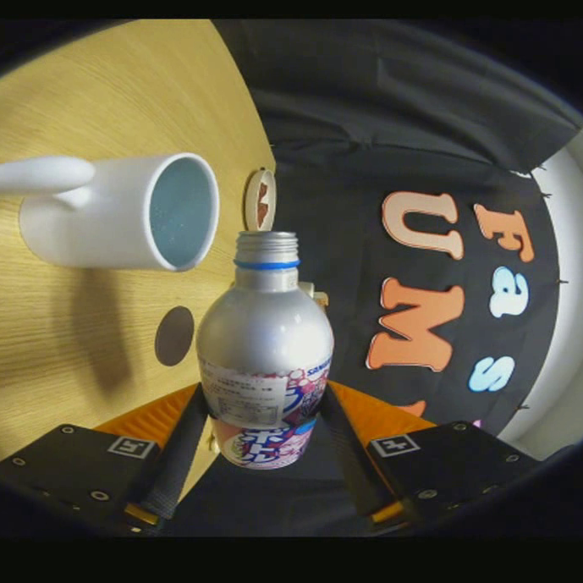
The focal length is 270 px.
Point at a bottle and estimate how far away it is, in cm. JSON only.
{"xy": [265, 347], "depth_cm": 10.6}
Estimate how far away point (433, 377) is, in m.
0.676
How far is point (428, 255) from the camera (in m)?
0.708
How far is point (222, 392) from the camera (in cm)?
11.6
